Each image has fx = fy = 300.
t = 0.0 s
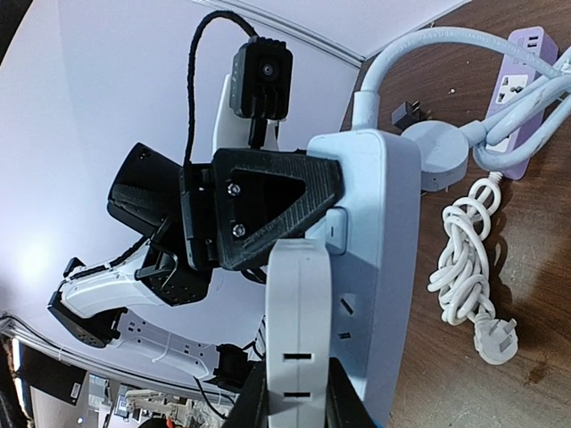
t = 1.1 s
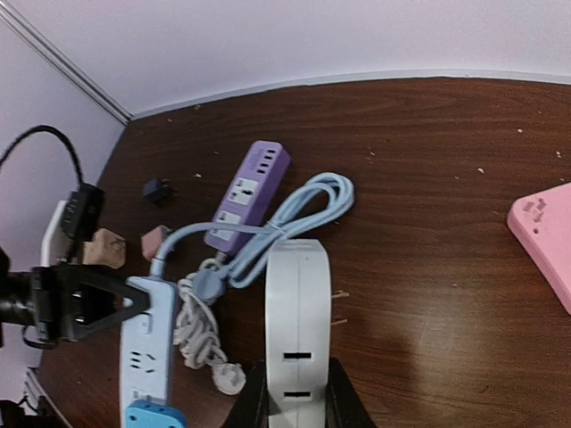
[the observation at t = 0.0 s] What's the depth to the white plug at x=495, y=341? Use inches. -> 6.7
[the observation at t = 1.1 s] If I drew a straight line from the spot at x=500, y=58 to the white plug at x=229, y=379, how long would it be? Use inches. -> 21.6
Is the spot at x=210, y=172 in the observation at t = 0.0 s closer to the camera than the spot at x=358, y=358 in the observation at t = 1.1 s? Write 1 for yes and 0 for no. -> 1
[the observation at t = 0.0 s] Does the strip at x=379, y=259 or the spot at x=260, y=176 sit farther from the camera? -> spot at x=260, y=176
